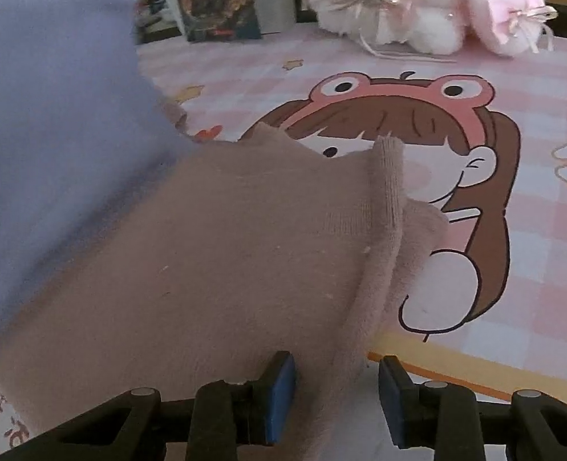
**Question:** Give me the depth of the spot at 213,254. A rough figure will do. Write numbers in words.
**Answer:** twenty centimetres

**Question:** Give me the depth of the spot at 414,391. A rough figure will do. Write numbers in words.
**Answer:** nine centimetres

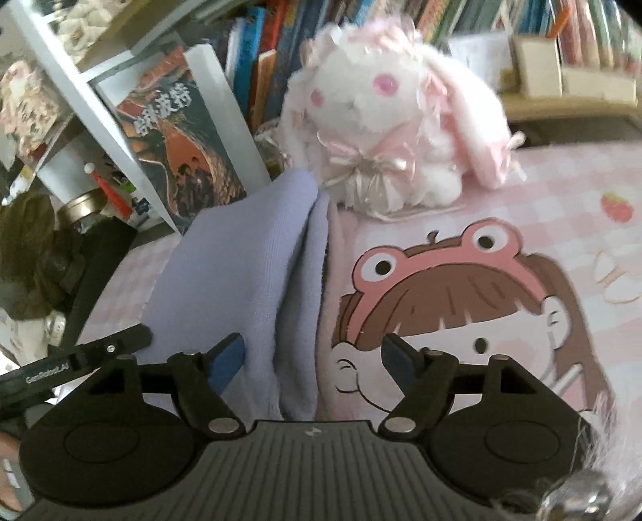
**Question:** Give me the depth of the spot at 296,223. A rough figure will do. Write numbers in words.
**Answer:** twenty-one centimetres

**Question:** Give me the depth of the spot at 303,138. A rough figure will do. Write numbers in words.
**Answer:** twenty-seven centimetres

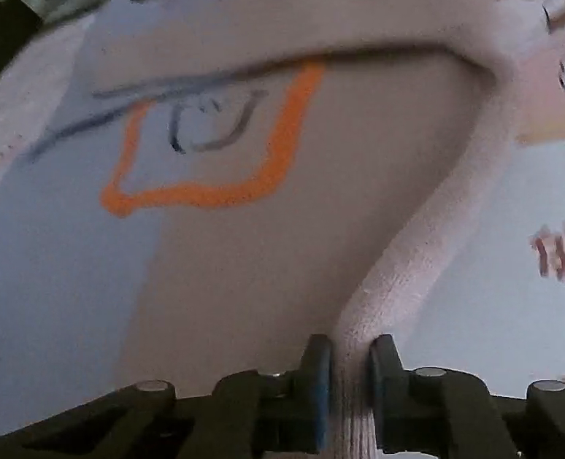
**Question:** Give me the depth of the spot at 362,11. A rough figure will do. Write numbers in words.
**Answer:** thirty-two centimetres

**Question:** Give me the depth of the spot at 560,184. A rough figure will do. Write numbers in words.
**Answer:** twenty-one centimetres

